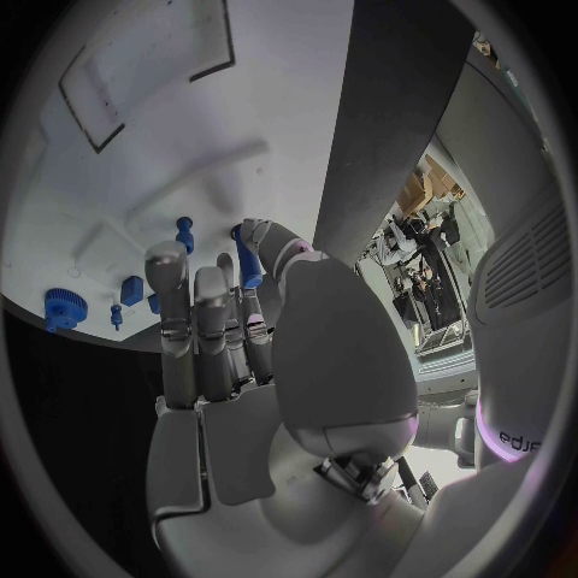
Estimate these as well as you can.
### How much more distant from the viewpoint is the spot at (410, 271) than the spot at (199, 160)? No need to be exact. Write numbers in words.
two hundred seventeen centimetres

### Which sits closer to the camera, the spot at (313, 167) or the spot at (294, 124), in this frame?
the spot at (294, 124)

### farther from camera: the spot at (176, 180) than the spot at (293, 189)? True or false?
false

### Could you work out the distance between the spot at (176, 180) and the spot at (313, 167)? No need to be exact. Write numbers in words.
ten centimetres

